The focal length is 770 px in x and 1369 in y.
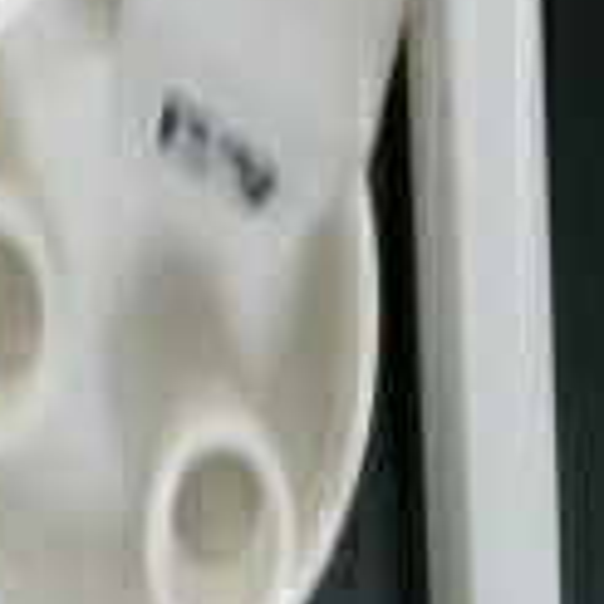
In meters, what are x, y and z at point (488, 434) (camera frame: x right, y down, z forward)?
(0.042, 0.017, 0.178)

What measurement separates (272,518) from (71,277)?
5.7 centimetres

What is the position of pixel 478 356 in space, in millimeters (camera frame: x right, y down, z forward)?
(39, 7, 176)

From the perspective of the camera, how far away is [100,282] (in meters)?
0.18

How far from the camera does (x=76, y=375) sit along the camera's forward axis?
0.18 m

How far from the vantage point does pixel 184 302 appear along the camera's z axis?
185 millimetres

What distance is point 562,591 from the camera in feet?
0.70

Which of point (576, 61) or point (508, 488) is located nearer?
point (508, 488)

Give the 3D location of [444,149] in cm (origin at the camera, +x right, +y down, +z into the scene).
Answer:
(3.1, -1.9, 17.3)

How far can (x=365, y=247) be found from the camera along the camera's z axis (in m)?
0.18

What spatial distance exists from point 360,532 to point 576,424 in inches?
2.38

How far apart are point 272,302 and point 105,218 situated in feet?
0.14

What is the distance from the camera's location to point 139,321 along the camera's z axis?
0.18 m

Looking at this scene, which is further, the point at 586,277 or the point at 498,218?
the point at 586,277

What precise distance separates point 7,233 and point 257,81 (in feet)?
0.27

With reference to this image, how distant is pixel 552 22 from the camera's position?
0.670ft

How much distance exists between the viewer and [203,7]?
0.10 m

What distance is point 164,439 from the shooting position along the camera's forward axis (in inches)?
7.16

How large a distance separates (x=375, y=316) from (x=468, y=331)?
2.1 cm
